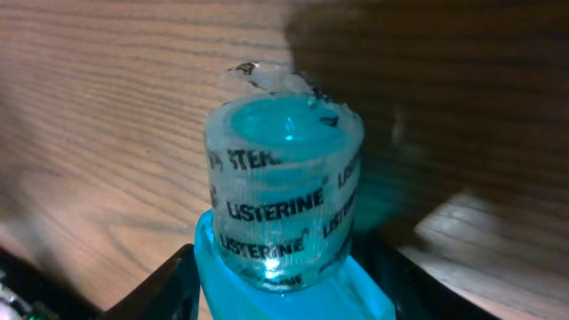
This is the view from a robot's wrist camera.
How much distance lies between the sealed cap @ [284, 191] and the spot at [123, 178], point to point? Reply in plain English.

In the real scene, the sealed cap @ [284, 191] and the spot at [123, 178] are separated by 0.118 m, point to point.

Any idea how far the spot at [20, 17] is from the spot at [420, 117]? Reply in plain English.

The distance of the spot at [20, 17] from the spot at [420, 117] is about 0.163 m.

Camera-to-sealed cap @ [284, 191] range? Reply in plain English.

The sealed cap @ [284, 191] sits 0.059 m from the camera.

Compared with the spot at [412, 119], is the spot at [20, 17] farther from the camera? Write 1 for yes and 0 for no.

1

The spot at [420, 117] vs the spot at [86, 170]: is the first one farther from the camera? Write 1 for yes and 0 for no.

0

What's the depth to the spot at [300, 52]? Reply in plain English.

The z-distance from the camera to the spot at [300, 52] is 0.072 m.

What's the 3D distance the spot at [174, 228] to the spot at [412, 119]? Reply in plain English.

The spot at [174, 228] and the spot at [412, 119] are 0.122 m apart.

